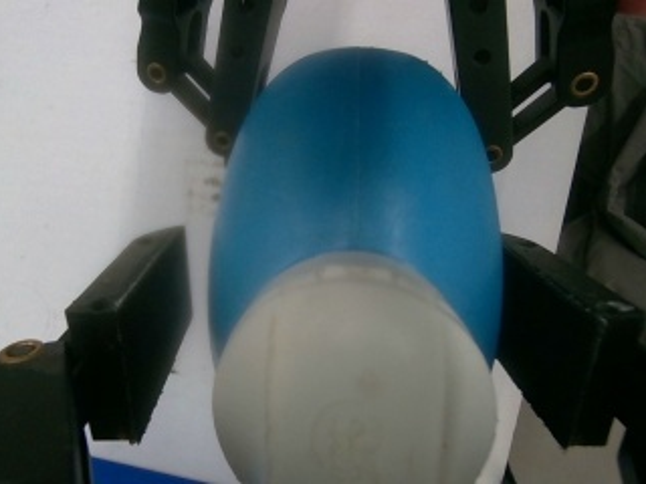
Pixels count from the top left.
<question>Which one is closer up, the cap located at (354, 402) or the bottle located at (354, 202)?
a: the cap
b: the bottle</question>
<answer>a</answer>
<question>As seen in the photo, which lies farther from the camera: the point at (214, 148) or the point at (515, 214)?
a: the point at (515, 214)
b: the point at (214, 148)</question>
<answer>a</answer>
<question>How far away from the viewer does the point at (394, 73) sit?
a: 0.054 m
b: 0.082 m
c: 0.036 m</question>
<answer>b</answer>
<question>Estimate the distance from the camera to the point at (523, 166).
a: 0.169 m
b: 0.314 m</question>
<answer>b</answer>
